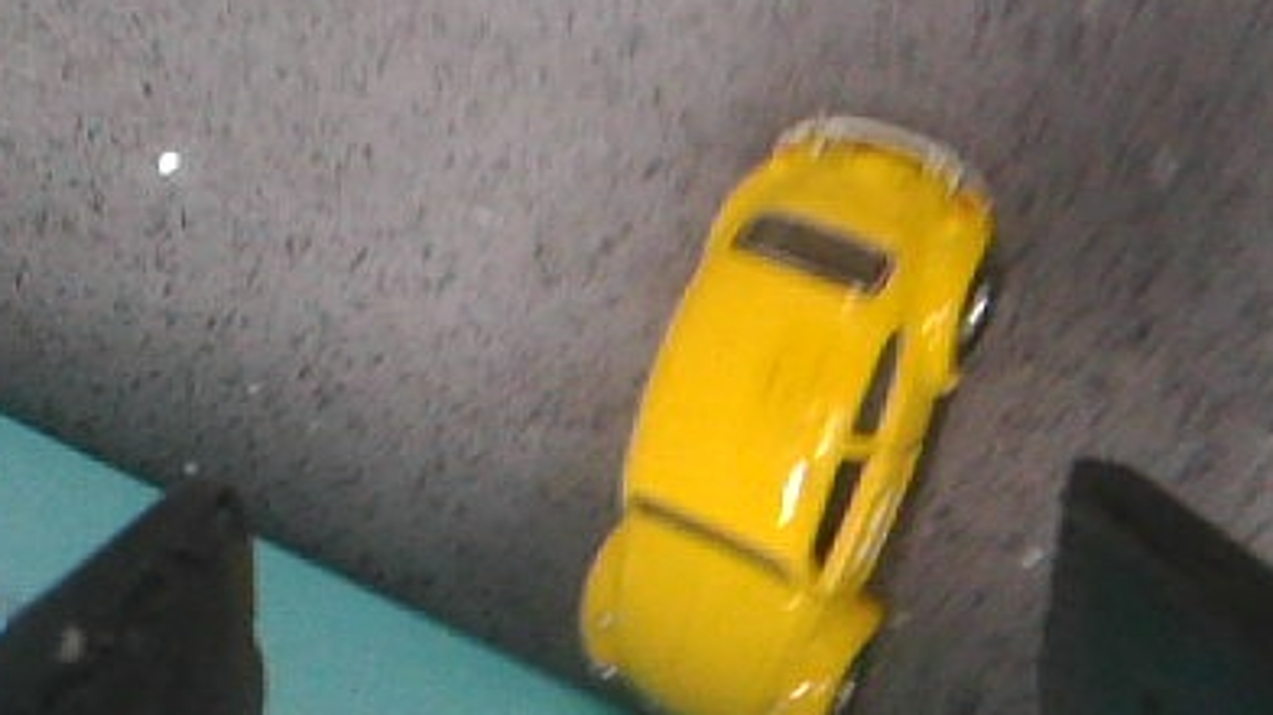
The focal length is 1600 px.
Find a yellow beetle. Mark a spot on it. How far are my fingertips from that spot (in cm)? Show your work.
Where the fingertips would meet: pixel (630, 663), depth ≈ 11.6 cm
Yellow beetle: pixel (832, 313), depth ≈ 24.6 cm
Ahead = object depth - fingertip depth = 24.6 - 11.6 = 13.0 cm
Right of the fingertips ≈ 3.1 cm
Down from the fingertips ≈ -1.7 cm
Distance = √(ahead² + right² + down²) = √(13.0² + 3.1² + (-1.7)²) = 13.5 cm
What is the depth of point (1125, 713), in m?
0.10
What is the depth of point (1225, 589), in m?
0.09
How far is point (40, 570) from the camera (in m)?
0.25
